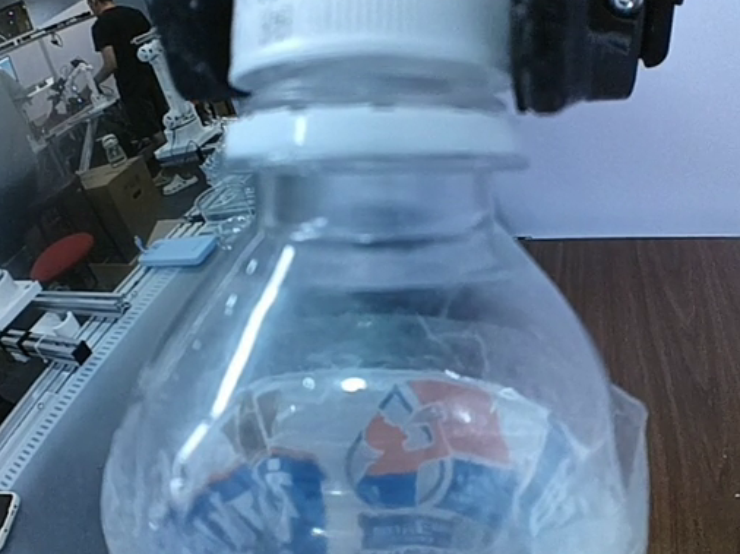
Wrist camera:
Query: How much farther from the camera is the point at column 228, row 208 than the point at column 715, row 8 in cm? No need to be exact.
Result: 47cm
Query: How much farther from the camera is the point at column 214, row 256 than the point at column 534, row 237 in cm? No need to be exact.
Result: 13cm
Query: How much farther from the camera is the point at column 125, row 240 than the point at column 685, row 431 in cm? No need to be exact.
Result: 218cm
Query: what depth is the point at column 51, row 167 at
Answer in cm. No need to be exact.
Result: 247cm
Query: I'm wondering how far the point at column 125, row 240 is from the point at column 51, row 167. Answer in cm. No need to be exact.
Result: 69cm
